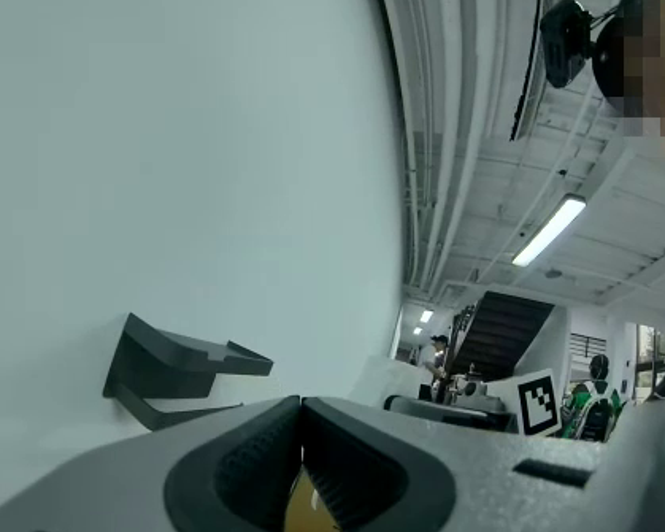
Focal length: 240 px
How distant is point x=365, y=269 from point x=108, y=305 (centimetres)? Around 106.3 centimetres
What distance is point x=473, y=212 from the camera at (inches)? Around 98.3 inches
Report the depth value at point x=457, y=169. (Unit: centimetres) Around 178.3 centimetres
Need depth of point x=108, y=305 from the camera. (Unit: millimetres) Around 164 millimetres
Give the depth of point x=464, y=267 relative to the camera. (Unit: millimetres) Around 3510 millimetres
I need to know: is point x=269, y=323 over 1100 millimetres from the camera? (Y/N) N
